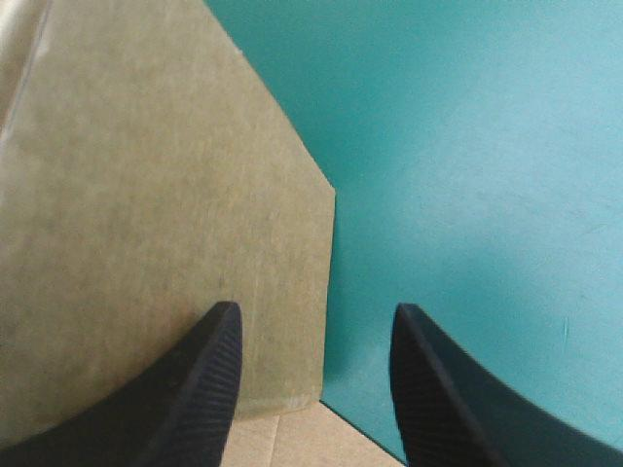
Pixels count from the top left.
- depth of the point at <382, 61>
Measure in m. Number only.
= 0.240
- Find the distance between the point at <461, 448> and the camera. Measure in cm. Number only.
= 7.2
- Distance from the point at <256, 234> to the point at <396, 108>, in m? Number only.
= 0.119
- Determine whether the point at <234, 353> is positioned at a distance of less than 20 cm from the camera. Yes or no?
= yes
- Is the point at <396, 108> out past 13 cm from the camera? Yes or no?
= yes
